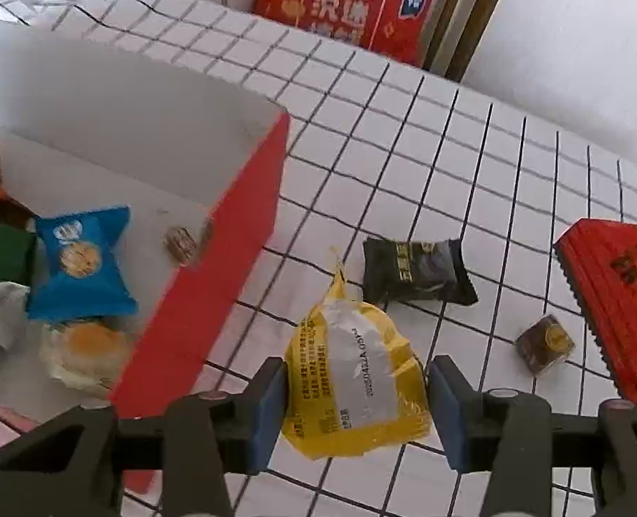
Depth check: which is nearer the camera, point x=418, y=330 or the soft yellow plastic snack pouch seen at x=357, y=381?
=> the soft yellow plastic snack pouch seen at x=357, y=381
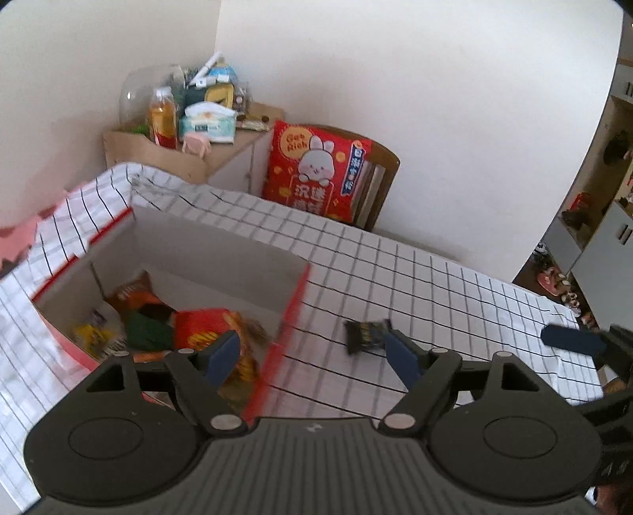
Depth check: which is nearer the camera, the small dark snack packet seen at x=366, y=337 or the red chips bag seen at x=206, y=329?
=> the red chips bag
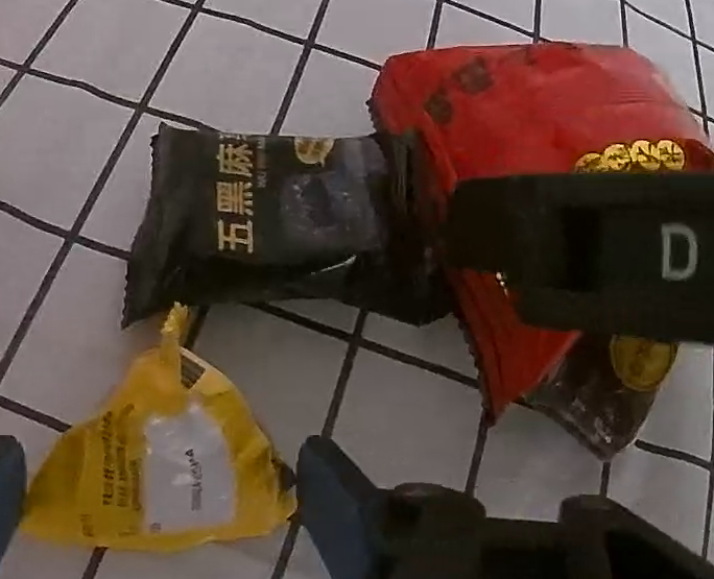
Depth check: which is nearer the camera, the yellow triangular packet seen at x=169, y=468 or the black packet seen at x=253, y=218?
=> the yellow triangular packet
